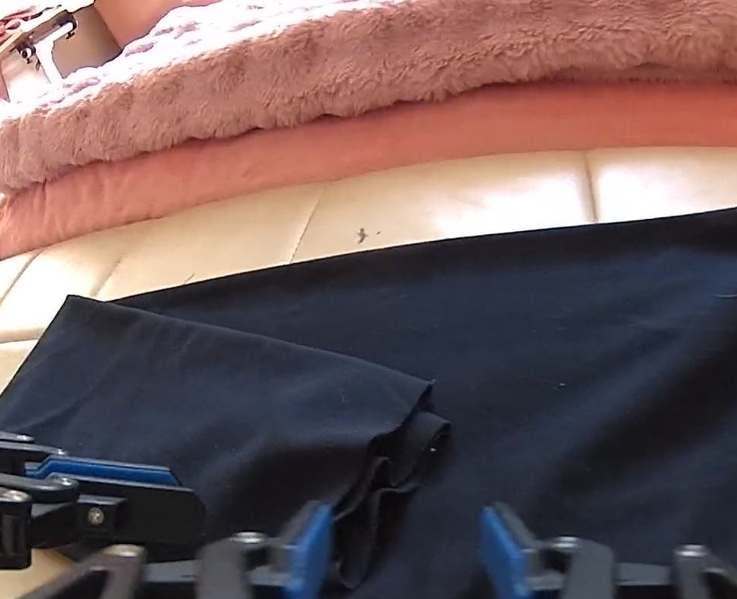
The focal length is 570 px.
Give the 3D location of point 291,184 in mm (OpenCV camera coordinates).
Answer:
(-64, -96, 464)

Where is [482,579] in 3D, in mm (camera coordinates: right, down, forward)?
(39, 96, 178)

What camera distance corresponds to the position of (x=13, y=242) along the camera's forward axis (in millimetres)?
638

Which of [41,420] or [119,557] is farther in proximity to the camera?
[41,420]

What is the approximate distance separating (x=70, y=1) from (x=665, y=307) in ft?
5.697

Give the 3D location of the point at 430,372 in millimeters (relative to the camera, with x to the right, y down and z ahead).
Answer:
(28, 33, 254)

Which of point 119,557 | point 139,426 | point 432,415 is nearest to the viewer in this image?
point 119,557

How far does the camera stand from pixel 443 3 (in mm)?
424

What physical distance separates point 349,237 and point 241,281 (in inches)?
2.96

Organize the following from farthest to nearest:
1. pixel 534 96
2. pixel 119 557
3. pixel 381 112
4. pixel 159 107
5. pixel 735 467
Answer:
pixel 159 107 → pixel 381 112 → pixel 534 96 → pixel 735 467 → pixel 119 557

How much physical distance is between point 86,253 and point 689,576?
56.8 centimetres

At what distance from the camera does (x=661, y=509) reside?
0.553 feet

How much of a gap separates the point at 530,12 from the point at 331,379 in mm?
335

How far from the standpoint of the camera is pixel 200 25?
882 millimetres

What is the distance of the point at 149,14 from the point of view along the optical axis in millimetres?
1749

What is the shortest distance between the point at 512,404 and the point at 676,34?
34.0cm

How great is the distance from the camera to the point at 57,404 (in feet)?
1.100

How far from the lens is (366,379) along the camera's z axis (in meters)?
0.251

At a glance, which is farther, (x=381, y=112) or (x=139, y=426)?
(x=381, y=112)

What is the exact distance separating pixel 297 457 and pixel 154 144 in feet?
1.437

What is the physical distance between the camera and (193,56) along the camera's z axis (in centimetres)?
51.3

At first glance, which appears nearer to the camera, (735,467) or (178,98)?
(735,467)

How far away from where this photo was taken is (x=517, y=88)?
1.402ft
